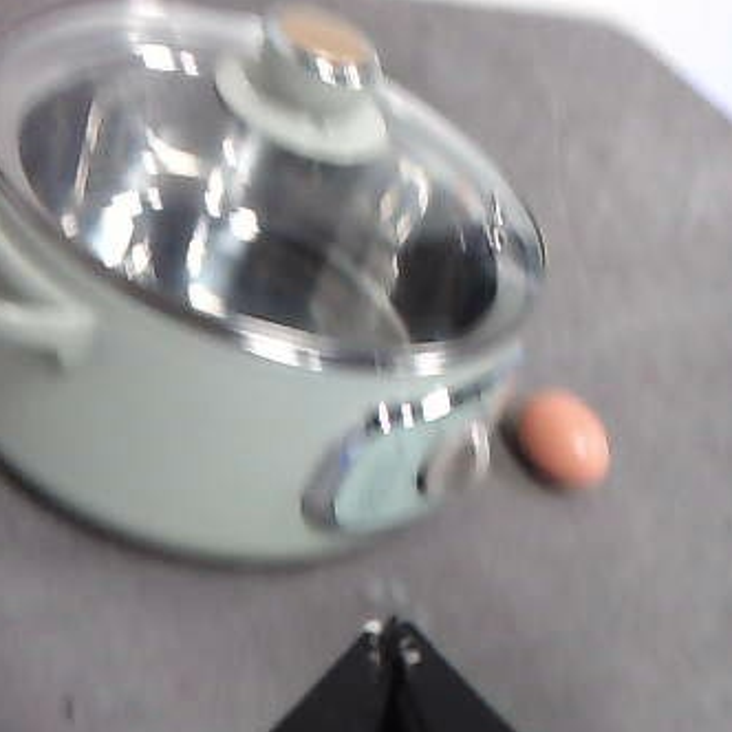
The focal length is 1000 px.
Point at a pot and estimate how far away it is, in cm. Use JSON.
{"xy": [144, 400], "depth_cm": 34.9}
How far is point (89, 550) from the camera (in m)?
0.415
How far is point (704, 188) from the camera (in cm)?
92.5
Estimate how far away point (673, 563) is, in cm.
54.8
